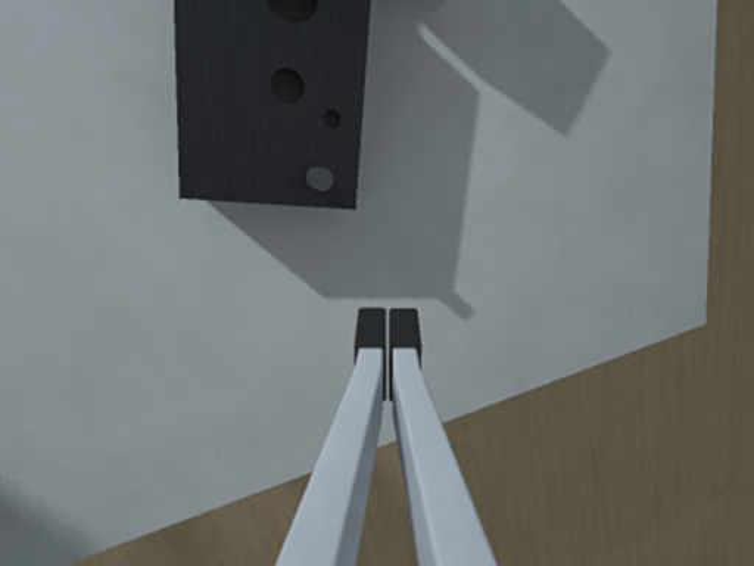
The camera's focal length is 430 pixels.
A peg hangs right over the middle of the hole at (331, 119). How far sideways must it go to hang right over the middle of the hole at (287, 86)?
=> 1 inch
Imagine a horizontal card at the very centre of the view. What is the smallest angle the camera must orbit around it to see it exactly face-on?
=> 22 deg
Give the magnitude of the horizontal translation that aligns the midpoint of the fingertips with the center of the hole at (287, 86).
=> 4 inches
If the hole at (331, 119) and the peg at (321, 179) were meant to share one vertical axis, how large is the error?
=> 1 inch
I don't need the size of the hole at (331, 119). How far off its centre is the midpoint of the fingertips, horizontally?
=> 3 inches
